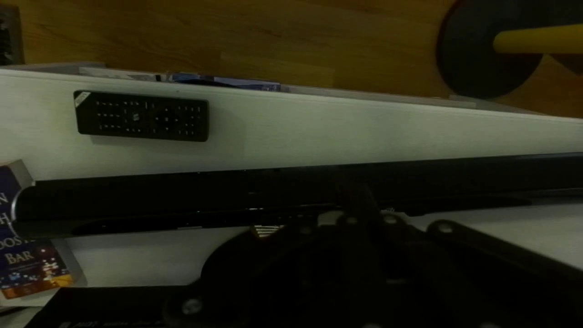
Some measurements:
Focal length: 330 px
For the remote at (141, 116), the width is 5.5 cm.
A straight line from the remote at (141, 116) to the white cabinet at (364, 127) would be 30.1 cm long.
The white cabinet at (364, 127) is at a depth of 47.3 cm.
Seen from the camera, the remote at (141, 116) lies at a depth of 43.7 cm.
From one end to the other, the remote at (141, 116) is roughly 16.5 cm.
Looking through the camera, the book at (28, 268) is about 48.3 cm away.
